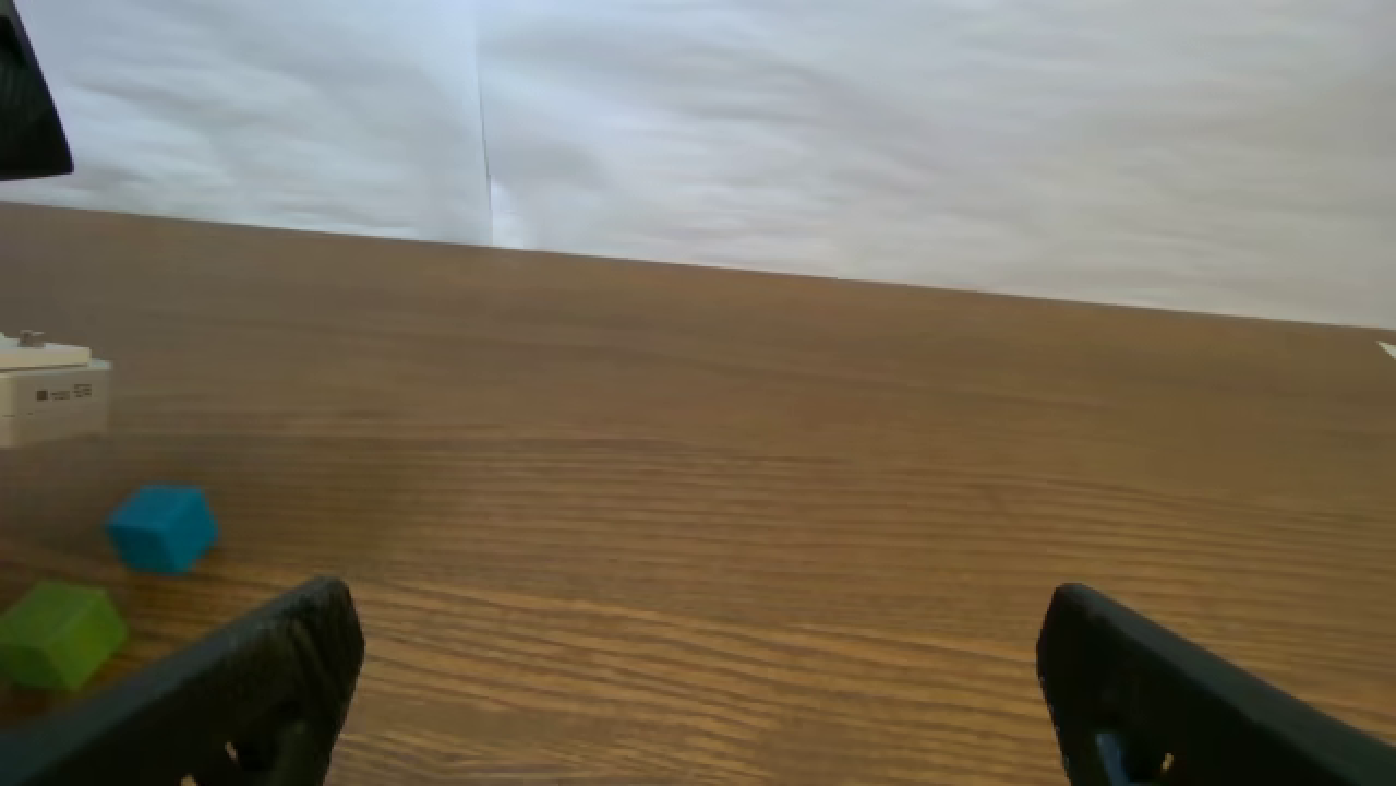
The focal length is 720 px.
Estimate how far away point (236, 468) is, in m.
0.371
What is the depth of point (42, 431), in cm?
22.7
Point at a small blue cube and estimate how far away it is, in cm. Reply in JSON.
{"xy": [162, 527], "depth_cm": 29.9}
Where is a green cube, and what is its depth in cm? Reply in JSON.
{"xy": [59, 629], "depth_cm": 25.5}
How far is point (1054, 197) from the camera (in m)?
0.571
